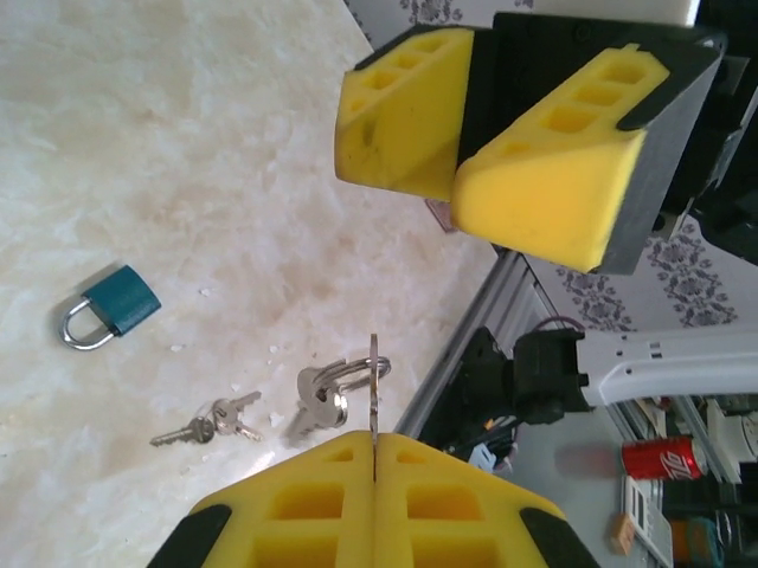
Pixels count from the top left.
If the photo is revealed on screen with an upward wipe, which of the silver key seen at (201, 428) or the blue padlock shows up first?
the silver key
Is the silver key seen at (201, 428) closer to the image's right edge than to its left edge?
no
